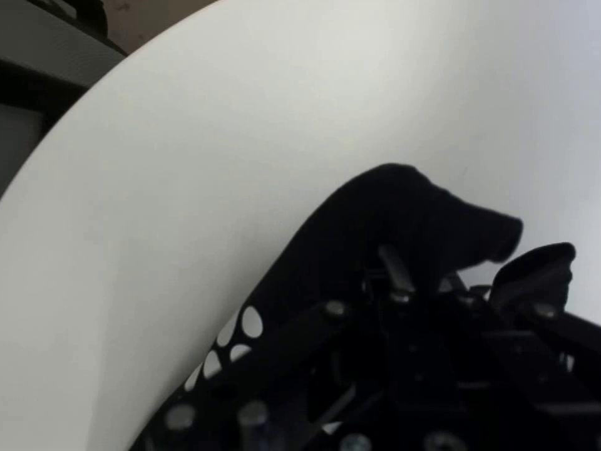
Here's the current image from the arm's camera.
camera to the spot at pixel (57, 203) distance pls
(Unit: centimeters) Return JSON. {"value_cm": 40.8}
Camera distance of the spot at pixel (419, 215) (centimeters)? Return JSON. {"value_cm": 17.9}
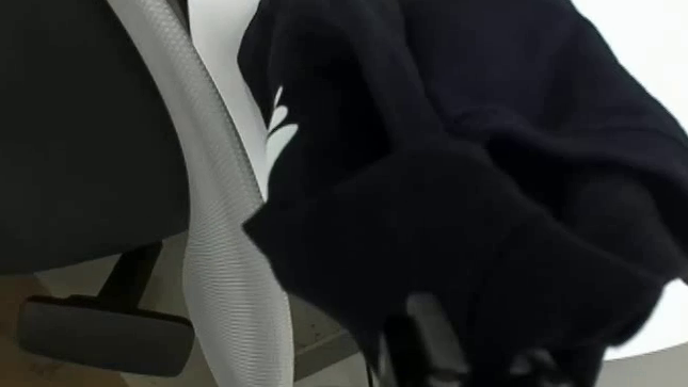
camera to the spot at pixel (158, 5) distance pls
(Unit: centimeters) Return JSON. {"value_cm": 47.9}
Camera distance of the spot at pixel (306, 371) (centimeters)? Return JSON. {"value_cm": 185.2}
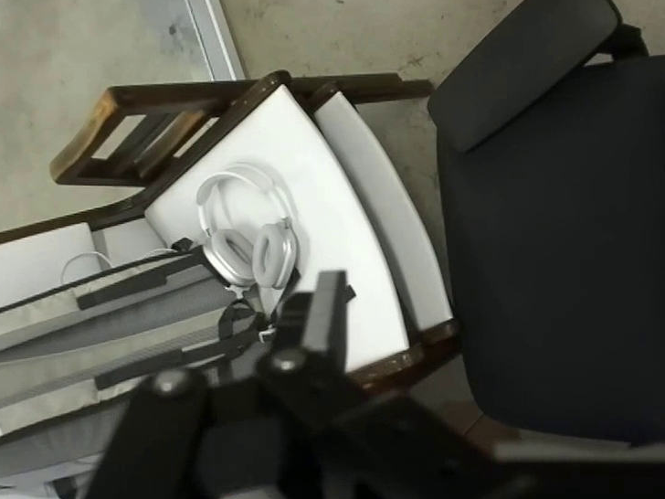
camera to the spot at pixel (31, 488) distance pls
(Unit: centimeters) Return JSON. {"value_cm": 98.7}
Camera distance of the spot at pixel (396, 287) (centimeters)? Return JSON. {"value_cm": 105.9}
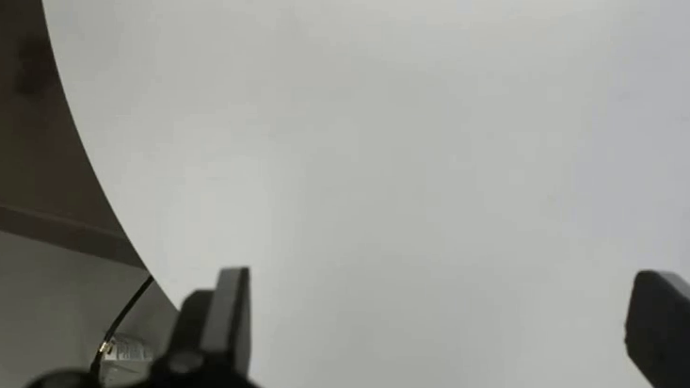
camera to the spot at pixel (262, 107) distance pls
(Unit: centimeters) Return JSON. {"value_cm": 51.1}
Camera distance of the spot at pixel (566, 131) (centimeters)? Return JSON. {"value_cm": 47.4}
